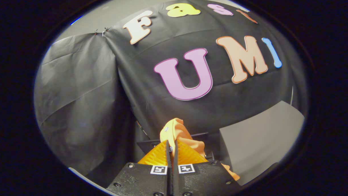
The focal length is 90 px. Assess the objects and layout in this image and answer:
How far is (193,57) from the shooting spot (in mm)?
395

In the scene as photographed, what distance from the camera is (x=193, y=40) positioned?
36.8cm

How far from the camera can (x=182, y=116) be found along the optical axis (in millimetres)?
527

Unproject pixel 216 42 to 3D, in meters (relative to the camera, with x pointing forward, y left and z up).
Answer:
(0.340, -0.205, 0.312)

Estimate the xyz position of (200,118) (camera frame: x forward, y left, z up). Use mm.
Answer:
(508, -152, -131)

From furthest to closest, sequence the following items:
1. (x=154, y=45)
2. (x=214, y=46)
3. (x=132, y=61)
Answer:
(x=132, y=61) → (x=154, y=45) → (x=214, y=46)

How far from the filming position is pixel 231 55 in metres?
0.338

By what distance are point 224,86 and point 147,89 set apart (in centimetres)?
41.8

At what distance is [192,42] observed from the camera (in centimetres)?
37.4

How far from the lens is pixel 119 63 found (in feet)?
1.572

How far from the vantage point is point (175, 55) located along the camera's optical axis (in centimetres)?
41.9

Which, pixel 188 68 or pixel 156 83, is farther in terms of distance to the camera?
pixel 156 83

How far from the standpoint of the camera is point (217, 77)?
40.6cm

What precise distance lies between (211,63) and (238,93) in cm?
22.7

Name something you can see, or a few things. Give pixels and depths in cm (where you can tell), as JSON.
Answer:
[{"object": "washing machine", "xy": [199, 135], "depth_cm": 34.6}, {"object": "black cloth wall", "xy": [82, 109]}, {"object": "grey box-like block", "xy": [259, 141]}]

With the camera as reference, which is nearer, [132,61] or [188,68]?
[188,68]

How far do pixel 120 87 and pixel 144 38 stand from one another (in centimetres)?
36.4

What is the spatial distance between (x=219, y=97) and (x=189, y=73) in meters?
0.210
